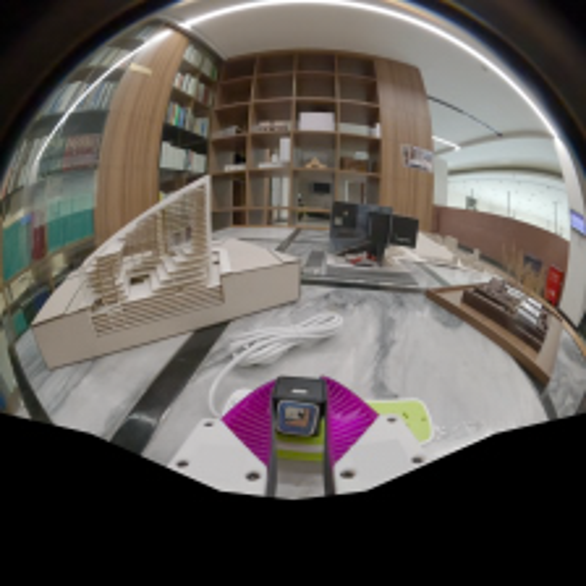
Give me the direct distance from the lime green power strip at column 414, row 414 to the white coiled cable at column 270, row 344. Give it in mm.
198
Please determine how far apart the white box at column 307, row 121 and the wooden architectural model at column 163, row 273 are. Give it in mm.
3032
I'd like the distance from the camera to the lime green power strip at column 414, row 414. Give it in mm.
176
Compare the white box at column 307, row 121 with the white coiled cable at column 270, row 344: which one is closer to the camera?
white coiled cable
